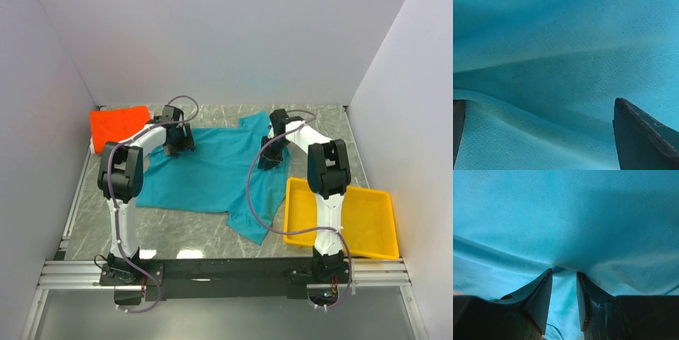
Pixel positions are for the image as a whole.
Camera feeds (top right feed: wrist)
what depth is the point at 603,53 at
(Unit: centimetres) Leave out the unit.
16
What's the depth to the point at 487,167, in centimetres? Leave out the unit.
17
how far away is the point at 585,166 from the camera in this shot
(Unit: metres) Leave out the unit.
0.19
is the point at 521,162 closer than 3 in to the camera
No
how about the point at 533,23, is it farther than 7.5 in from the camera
No
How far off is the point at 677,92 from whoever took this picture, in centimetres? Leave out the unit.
18
